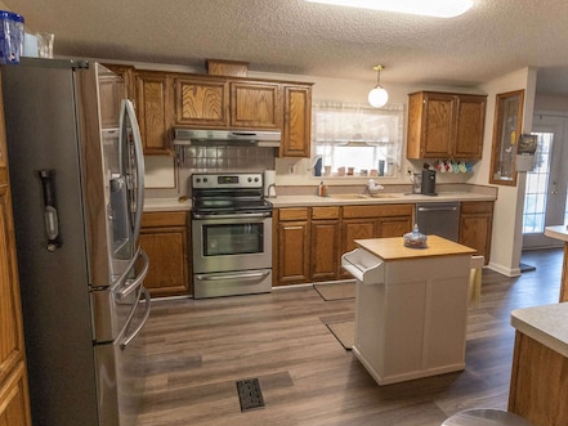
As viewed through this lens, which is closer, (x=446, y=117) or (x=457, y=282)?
(x=457, y=282)

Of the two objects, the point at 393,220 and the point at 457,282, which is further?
the point at 393,220

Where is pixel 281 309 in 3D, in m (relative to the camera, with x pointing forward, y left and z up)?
(3.48, 0.01, -0.89)

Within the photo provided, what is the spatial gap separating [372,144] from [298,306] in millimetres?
2359

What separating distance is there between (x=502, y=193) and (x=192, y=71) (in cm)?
384

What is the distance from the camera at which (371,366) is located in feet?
7.83

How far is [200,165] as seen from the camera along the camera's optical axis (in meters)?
4.16

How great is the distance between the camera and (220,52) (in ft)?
11.5

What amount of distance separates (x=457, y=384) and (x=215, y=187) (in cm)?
278

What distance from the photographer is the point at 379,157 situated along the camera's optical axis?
4.80 m

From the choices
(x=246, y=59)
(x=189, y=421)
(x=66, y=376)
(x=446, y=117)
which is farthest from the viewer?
(x=446, y=117)

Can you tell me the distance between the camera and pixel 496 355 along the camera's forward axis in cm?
258

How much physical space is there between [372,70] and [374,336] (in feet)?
9.57

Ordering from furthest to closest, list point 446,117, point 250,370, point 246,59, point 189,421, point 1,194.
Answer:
point 446,117 → point 246,59 → point 250,370 → point 189,421 → point 1,194

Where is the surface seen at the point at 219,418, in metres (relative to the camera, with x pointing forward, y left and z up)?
(2.08, 0.34, -1.12)

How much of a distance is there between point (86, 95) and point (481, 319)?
3.27 meters

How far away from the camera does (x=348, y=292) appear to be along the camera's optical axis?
3.85 m

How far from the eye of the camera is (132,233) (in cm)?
201

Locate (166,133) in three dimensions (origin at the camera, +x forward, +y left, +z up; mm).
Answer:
(3763, 1133, 783)

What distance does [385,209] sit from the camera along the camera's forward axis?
13.7ft

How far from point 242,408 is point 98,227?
131 centimetres

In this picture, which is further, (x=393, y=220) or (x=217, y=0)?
(x=393, y=220)

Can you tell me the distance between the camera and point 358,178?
4.72 metres
